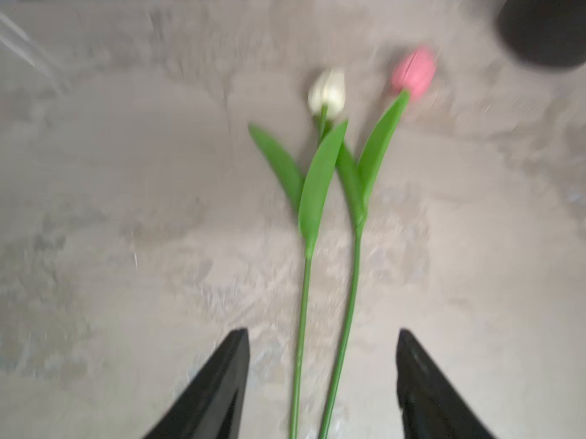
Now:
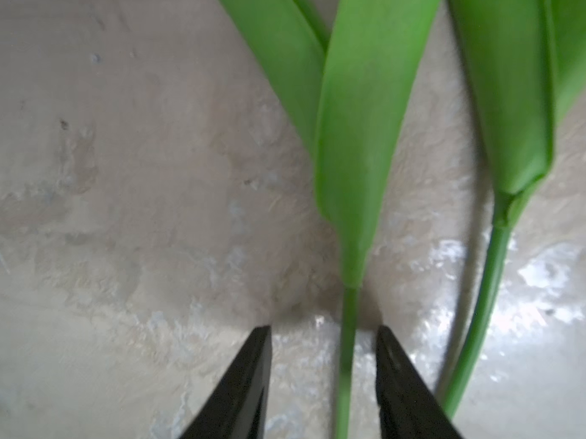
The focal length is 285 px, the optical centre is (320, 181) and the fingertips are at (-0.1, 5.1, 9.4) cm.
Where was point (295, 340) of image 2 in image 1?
[281, 301]
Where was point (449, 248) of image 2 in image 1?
[343, 251]
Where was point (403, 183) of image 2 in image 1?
[326, 227]
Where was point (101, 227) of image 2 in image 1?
[199, 244]
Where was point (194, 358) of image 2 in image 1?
[227, 315]
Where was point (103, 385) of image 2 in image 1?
[166, 339]
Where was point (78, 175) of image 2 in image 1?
[195, 220]
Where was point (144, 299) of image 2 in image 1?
[209, 281]
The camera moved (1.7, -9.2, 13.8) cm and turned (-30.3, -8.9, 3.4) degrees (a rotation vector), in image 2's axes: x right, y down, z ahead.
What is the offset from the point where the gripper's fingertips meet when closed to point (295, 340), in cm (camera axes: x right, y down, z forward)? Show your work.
Match in image 1: (281, 301)
Lens distortion: small
With the camera's turn undone = (281, 301) rotated by (30.3, 8.9, -3.4) degrees = (330, 144)
Shift in y = 144 − 340 = -196 px
Pixels from centre = 144 − 181 = -37 px
Depth = (focal length × move down − pixels from centre × move ahead) / shift = (285 × (-9.2) − (-37) × 13.8) / (-196) = (-2622 − (-510.6)) / (-196) = -2111.4 / (-196) = 10.8 cm
Right of the camera ≈ -0.9 cm
Down from the camera ≈ 5.7 cm
Offset = (right, down, depth) − fingertips = (-0.9, 5.7, 10.8) − (-0.1, 5.1, 9.4) = (-0.8, 0.6, 1.4) cm
Would the fingertips close on that exact spot? maybe
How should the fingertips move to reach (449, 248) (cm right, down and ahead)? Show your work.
Match in image 1: (343, 251)
Lens distortion: small
With the camera's turn undone = (343, 251) rotated by (30.3, 8.9, -3.4) degrees = (390, 93)
Shift in y = 93 − 248 = -155 px
Pixels from centre = 93 − 181 = -88 px
Depth = (focal length × move down − pixels from centre × move ahead) / shift = (285 × (-9.2) − (-88) × 13.8) / (-155) = (-2622 − (-1214.4)) / (-155) = -1407.6 / (-155) = 9.1 cm
Right of the camera ≈ 4.2 cm
Down from the camera ≈ 2.0 cm
Offset = (right, down, depth) − fingertips = (4.2, 2.0, 9.1) − (-0.1, 5.1, 9.4) = (4.3, -3.1, -0.3) cm
Would the fingertips close on that exact spot? no
